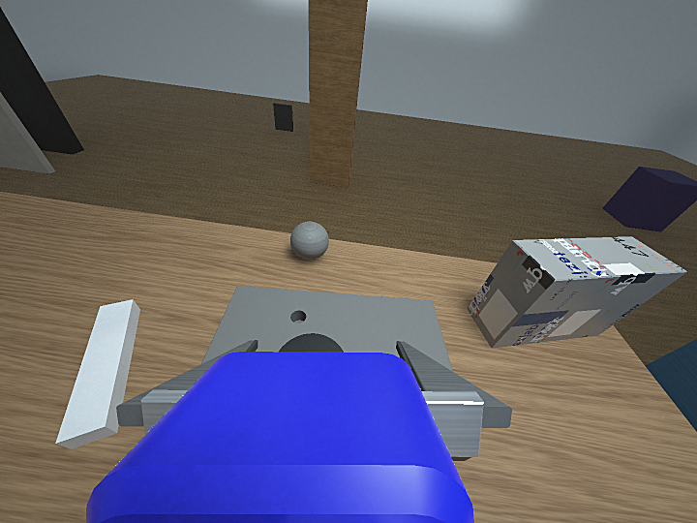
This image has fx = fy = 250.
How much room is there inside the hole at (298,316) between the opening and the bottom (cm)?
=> 1.3
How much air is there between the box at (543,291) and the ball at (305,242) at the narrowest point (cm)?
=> 14.8
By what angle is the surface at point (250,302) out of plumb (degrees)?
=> 90
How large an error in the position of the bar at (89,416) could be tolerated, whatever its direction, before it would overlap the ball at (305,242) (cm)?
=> 13.4
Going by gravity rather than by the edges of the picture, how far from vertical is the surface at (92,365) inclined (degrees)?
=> 90
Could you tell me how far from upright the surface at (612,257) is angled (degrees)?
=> 90
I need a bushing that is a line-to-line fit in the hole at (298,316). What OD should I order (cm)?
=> 1.2
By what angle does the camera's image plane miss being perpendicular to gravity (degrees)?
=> 48
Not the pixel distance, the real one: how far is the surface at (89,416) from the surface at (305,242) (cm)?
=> 18.0
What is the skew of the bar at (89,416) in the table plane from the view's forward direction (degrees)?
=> 28
